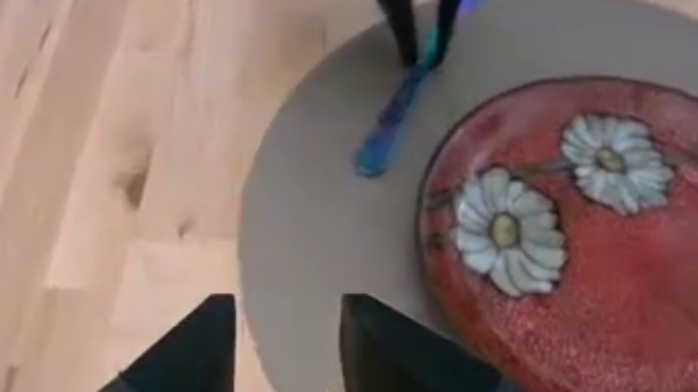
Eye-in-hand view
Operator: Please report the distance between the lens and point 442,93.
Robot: 43.5 cm
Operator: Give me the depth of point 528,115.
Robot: 41.7 cm
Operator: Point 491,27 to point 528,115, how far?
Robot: 8.3 cm
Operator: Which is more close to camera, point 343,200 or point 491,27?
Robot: point 343,200
